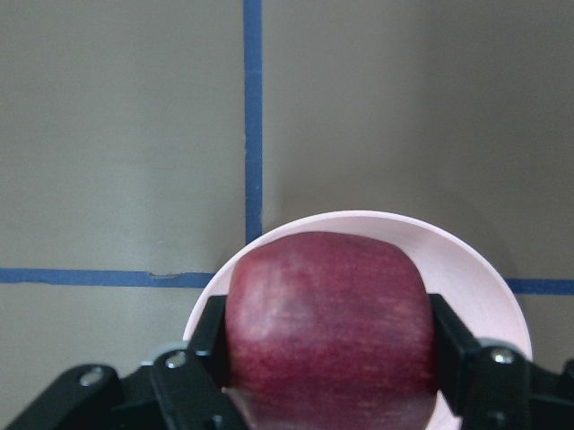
At what distance from the camera does point column 291, row 417 appear (centimeters)? Just the number.
=> 12
At what distance from the camera does point column 47, row 132 appear (centimeters)? Just the number.
=> 24
At what distance from the camera does point column 333, row 15 appear (centimeters)? Just the number.
=> 23
At what distance from the camera does point column 198, row 162 appear (centimeters)? Just the number.
=> 24
At what distance from the camera does point column 259, row 22 appear (centimeters)? Just the number.
=> 23
At what distance from the camera does point column 366, row 134 appear (centimeters)? Just the number.
=> 24
Camera distance of point column 115, row 395 (centimeters)? Just the number.
=> 10
Please give distance of point column 115, row 395 from point column 198, row 162. I need it in centimeters. Just the number.
=> 16
